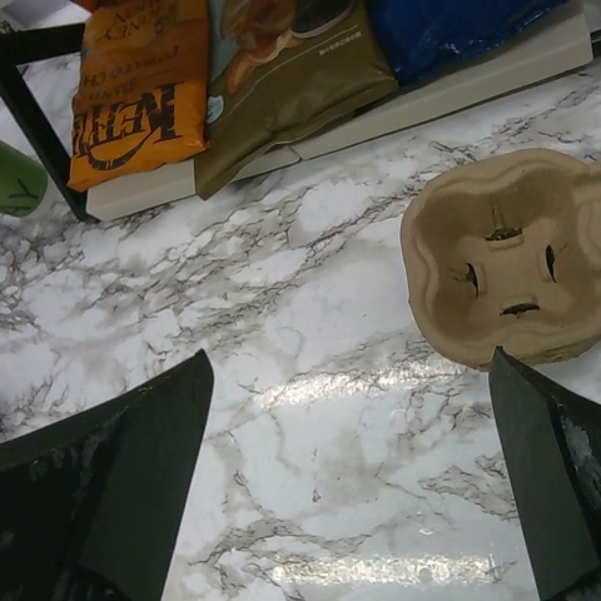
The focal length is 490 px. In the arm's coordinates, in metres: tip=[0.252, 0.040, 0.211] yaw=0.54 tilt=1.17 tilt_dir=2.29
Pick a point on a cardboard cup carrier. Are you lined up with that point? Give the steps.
Cardboard cup carrier: pixel (591, 251)
Spot straight below the gripper: (478, 402)
Error right in the image ≈ 0.077 m
Error up in the image ≈ 0.064 m
Image right, in the arm's axes = (cos(yaw), sin(yaw)) = (cos(0.54), sin(0.54)) = (0.858, 0.514)
Image up, in the arm's axes = (-sin(yaw), cos(yaw)) = (-0.514, 0.858)
Move = error right × image right + error up × image up = 0.077 × (0.858, 0.514) + 0.064 × (-0.514, 0.858) = (0.033, 0.094) m
New position = tip + move = (0.252, 0.040) + (0.033, 0.094) = (0.285, 0.134) m
Length of the move = √(0.033² + 0.094²) = 0.100 m
Lined up (within 0.02 m)? 0.100 ≥ 0.02, so no
